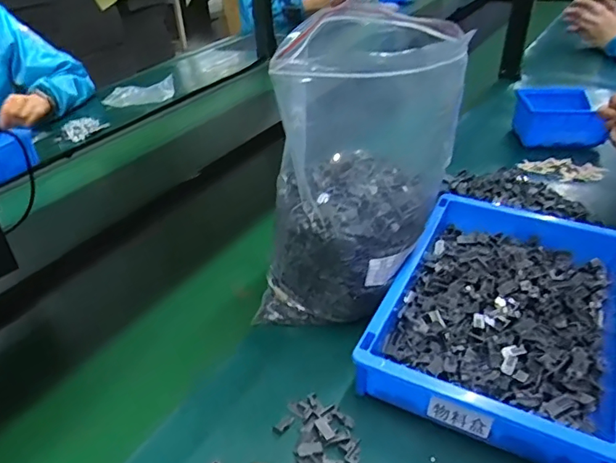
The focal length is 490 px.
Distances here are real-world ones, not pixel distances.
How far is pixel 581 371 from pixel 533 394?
0.051 m

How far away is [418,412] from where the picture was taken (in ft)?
1.444

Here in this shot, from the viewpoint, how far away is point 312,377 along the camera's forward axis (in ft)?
1.579

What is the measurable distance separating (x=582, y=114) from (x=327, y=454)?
0.730 metres

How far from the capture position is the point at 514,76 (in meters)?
1.216

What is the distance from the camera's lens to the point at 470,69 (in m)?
1.278

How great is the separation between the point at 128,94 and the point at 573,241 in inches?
44.93

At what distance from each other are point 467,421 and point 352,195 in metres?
0.233

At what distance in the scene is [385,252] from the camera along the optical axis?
1.568 ft

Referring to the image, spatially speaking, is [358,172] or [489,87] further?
[489,87]

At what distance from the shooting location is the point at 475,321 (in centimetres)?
49.9

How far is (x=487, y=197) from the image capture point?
28.72 inches

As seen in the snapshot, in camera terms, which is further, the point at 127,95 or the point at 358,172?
the point at 127,95

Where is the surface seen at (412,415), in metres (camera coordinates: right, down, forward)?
(0.093, 0.166, 0.444)

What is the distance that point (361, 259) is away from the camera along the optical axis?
0.472 metres

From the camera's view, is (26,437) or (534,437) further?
(26,437)

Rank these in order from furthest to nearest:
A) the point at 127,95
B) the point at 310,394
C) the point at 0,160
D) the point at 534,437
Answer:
the point at 127,95, the point at 0,160, the point at 310,394, the point at 534,437

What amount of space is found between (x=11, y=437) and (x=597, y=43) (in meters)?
1.471

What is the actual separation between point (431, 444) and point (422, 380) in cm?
6.6

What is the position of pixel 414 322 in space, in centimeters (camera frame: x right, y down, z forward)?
(10.8, 9.4, 50.9)

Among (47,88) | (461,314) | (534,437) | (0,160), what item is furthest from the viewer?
(47,88)

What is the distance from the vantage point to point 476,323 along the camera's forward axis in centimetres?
49.9

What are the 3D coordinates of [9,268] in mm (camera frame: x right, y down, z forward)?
(-396, 48, 613)
